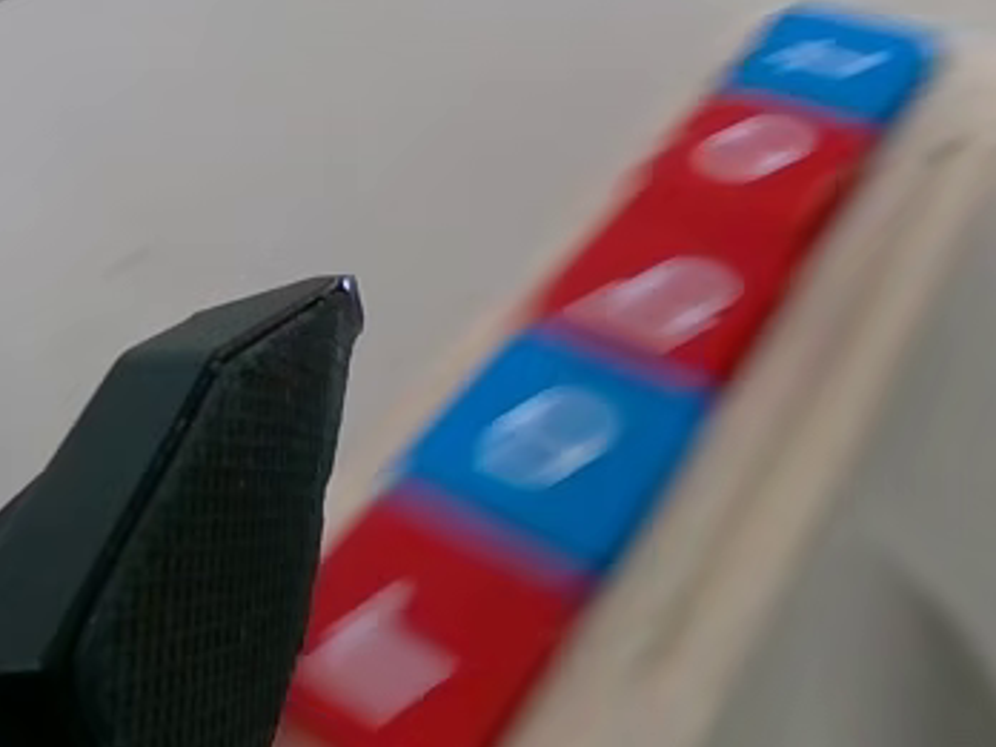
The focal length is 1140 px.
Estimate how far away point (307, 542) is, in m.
0.089
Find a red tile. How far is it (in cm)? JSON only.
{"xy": [433, 631], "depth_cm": 13.0}
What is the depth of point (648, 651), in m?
0.134
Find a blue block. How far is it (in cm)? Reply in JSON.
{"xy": [559, 442], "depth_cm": 14.9}
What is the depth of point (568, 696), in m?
0.129
